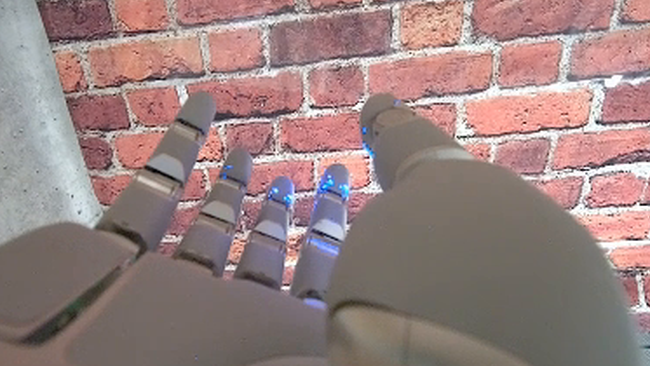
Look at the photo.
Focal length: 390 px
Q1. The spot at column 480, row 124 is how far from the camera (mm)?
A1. 634 millimeters

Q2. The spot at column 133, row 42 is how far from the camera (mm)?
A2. 582 millimeters

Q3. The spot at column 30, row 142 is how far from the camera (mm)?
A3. 612 millimeters

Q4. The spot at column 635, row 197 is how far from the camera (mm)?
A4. 689 millimeters

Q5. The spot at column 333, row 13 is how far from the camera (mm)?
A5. 570 millimeters

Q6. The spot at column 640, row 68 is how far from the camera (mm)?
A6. 603 millimeters

